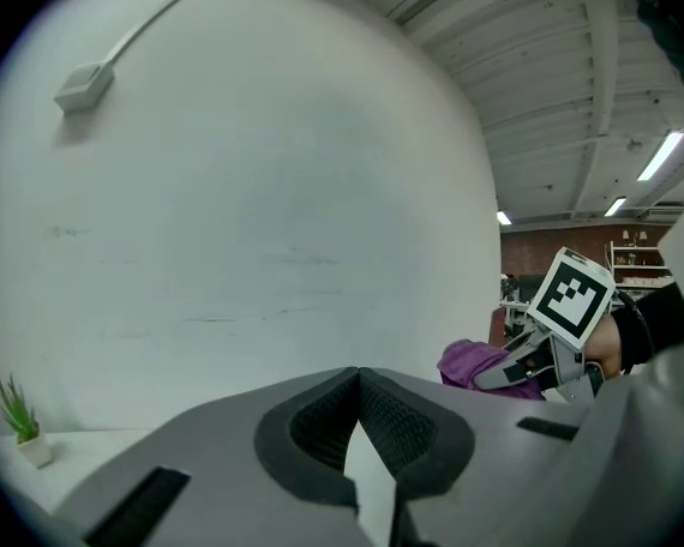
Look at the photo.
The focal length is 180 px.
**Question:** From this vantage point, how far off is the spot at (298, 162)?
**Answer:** That's 300 millimetres.

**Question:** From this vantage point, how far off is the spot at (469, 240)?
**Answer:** That's 709 millimetres.

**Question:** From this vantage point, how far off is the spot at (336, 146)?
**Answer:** That's 342 millimetres.

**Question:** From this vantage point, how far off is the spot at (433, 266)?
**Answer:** That's 527 millimetres.

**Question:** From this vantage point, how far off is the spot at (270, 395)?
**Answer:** That's 73 millimetres.

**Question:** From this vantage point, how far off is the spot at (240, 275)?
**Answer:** That's 257 millimetres.

